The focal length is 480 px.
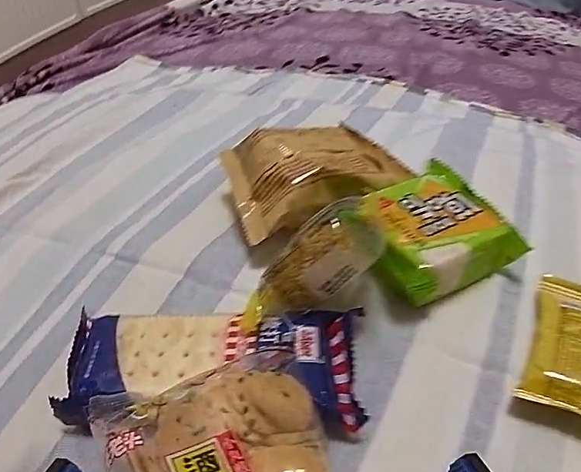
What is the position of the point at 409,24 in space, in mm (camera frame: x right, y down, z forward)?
(242, -443, 887)

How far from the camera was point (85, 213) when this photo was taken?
29.8 cm

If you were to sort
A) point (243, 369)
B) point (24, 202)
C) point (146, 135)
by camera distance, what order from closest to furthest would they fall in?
1. point (243, 369)
2. point (24, 202)
3. point (146, 135)

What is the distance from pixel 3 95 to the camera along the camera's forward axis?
2.306ft

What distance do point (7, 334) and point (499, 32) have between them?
39.43 inches

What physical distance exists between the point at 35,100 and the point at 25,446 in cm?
55.6

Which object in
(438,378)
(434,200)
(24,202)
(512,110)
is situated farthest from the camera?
(512,110)

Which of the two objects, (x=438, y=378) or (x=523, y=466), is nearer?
(x=523, y=466)

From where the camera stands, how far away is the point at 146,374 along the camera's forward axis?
0.164 metres

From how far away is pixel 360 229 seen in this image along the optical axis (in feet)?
0.585

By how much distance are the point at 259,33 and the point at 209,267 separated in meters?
0.761

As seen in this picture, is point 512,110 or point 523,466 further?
point 512,110

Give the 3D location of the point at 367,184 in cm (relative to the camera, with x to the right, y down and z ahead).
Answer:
(3.9, -2.7, 24.1)

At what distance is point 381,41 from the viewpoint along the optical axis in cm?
79.1

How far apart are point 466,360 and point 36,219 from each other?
28.5 cm

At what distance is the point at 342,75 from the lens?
2.082 feet

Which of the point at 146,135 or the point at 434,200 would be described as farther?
the point at 146,135

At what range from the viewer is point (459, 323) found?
194 mm

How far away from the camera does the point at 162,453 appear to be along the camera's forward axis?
0.112 metres

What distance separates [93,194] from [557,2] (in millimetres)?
1331

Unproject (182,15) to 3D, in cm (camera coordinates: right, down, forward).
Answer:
(-24.7, -54.4, 103.9)

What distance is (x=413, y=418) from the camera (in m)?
0.160

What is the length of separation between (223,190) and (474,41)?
72.5 cm
